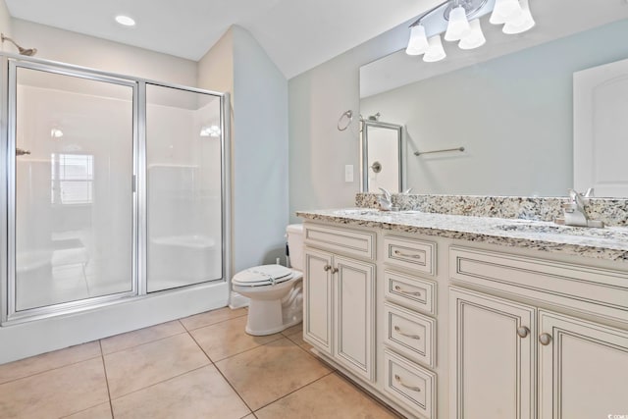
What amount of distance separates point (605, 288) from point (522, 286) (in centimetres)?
19

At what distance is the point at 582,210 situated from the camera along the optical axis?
122cm

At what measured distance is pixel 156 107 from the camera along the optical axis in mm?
2484

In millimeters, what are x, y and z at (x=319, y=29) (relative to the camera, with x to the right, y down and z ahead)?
(41, -1349, 2301)

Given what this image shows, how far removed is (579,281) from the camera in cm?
82

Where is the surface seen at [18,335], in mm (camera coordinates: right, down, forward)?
(-1798, 763, 1861)

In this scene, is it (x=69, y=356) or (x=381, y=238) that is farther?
(x=69, y=356)

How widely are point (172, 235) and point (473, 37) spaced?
2.50m

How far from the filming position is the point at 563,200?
133 cm

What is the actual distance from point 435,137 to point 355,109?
69 centimetres

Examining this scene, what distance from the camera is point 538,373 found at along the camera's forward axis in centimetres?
90

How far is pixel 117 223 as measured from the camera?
237cm

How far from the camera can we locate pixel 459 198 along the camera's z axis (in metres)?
1.69

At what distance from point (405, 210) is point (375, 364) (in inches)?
37.2

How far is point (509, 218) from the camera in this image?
1488 millimetres

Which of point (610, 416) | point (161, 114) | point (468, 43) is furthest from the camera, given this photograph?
point (161, 114)

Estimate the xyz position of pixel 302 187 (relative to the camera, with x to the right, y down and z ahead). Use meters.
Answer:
(-0.10, -0.20, 2.81)

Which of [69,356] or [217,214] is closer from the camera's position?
[69,356]

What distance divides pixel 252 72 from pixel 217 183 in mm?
1035

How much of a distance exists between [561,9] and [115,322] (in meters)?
3.15

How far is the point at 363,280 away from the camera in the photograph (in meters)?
1.46

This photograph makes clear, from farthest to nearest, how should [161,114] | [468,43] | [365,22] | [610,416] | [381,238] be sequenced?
[161,114], [365,22], [468,43], [381,238], [610,416]

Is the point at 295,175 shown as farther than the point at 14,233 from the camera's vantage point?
Yes
